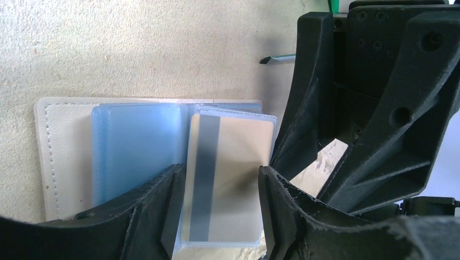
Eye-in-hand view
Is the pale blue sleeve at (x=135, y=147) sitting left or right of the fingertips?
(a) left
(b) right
(a)
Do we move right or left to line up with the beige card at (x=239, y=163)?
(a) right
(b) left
(a)
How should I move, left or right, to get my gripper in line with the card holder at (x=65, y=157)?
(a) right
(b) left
(b)
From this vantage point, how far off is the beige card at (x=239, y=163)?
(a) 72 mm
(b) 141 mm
(b)
